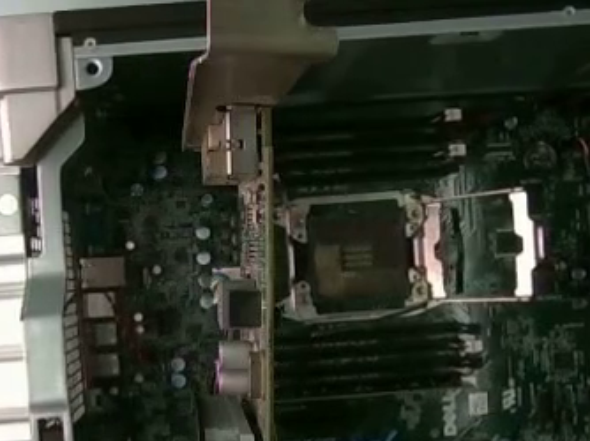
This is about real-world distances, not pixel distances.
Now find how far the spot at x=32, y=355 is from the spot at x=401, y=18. 7.7 in
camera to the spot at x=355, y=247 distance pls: 16.8 in
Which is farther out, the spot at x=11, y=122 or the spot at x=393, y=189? the spot at x=393, y=189
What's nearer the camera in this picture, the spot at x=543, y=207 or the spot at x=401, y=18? the spot at x=401, y=18
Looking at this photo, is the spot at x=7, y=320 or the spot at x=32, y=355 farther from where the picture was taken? the spot at x=7, y=320
